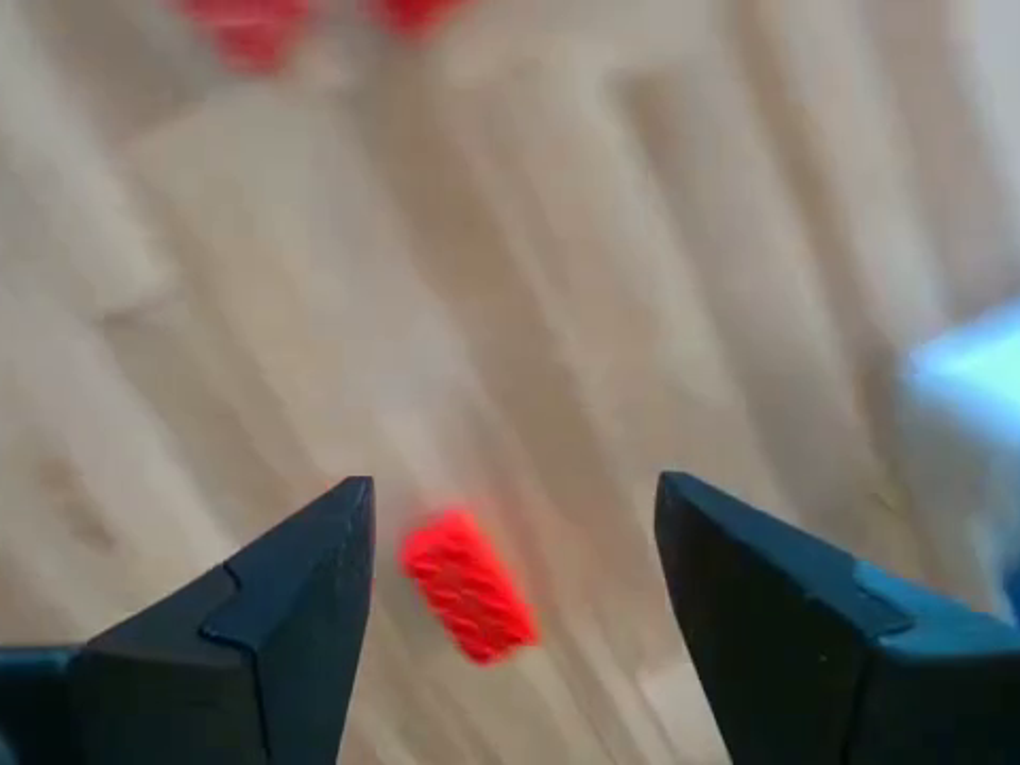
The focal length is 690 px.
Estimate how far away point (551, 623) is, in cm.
31.5
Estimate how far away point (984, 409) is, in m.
0.227
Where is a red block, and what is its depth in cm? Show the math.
Position in the image: (470, 585)
Edges: (422, 519), (515, 651)
Size in pixels = √((515 − 422)² + (651 − 519)²) = 161 px
Real size ≈ 7.0 cm
Depth = focal length × real size / size in pixels = 690 × 7.0 / 161 = 30.0 cm
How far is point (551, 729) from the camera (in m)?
0.333
